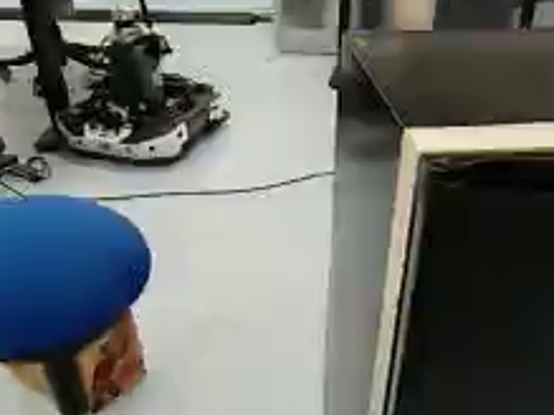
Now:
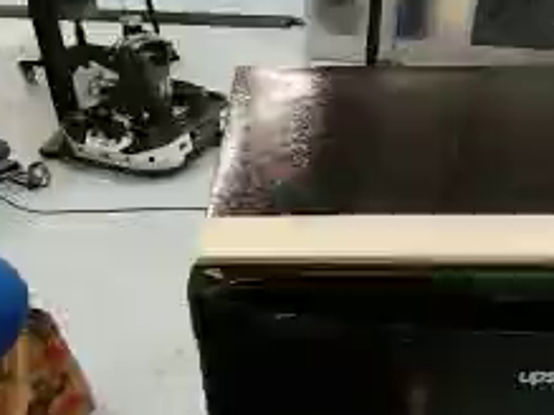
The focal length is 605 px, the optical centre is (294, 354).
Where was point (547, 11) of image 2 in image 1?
[506, 1]
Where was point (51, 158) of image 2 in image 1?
[48, 152]
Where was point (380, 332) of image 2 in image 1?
[553, 201]
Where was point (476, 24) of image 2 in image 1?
[437, 14]
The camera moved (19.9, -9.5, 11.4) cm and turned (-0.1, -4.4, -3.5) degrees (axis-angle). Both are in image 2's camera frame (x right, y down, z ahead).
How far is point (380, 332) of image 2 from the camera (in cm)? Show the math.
Match in image 1: (553, 201)
Lens distortion: small
Corrected for the turn = (553, 201) rotated by (0.1, 4.4, 3.5) degrees = (619, 212)
Parallax in x = 619 - 380 = 239 px
Pixels from centre = 619 - 294 = 325 px
Depth = (focal length · move right - pixels from centre · move ahead) / parallax = (605 · 19.9 - 325 · 11.4) / 239 = (12039.5 - 3705) / 239 = 8334.5 / 239 = 34.9 cm
